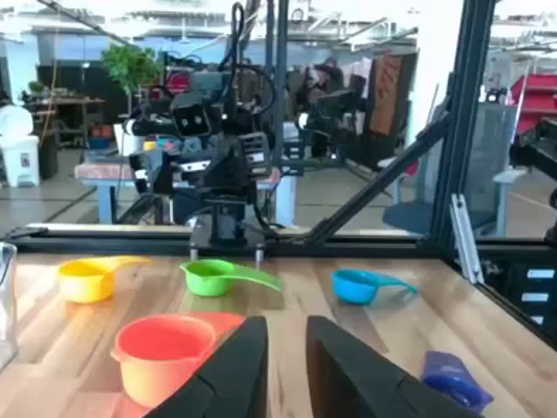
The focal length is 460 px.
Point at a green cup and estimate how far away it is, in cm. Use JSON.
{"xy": [213, 274], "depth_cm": 63.8}
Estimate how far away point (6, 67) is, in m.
4.486
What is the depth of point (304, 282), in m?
0.666
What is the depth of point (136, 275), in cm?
68.2
